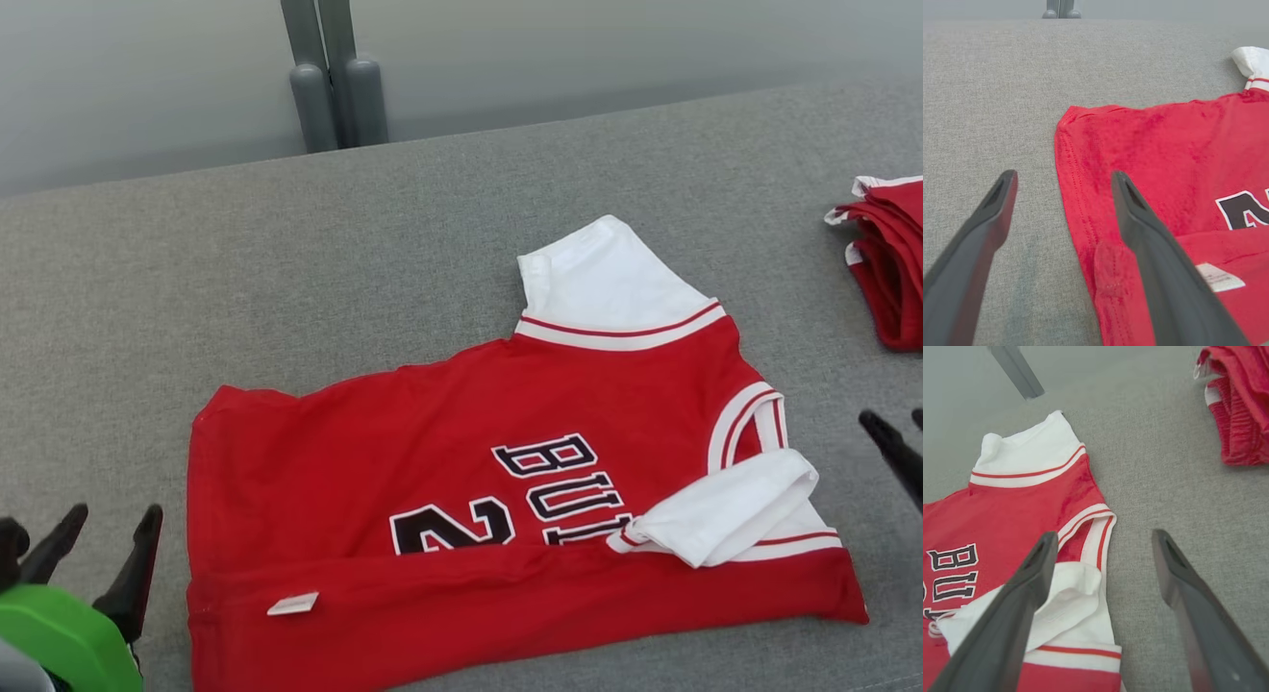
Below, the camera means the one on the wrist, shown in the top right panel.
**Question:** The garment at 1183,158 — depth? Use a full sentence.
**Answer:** The garment at 1183,158 lies at roughly 24.2 centimeters from the camera.

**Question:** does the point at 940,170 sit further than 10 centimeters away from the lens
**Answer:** Yes

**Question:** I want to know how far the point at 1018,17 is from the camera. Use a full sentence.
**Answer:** From the viewpoint of this photo, the point at 1018,17 is 58.5 centimeters away.

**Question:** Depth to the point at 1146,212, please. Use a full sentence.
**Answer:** The point at 1146,212 is at a depth of 8.4 centimeters.

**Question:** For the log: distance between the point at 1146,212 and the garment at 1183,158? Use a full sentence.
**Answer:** The Euclidean distance from the point at 1146,212 to the garment at 1183,158 measures 17.3 centimeters.

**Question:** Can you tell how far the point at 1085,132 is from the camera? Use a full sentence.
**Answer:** From the lens, the point at 1085,132 is about 22.6 centimeters away.

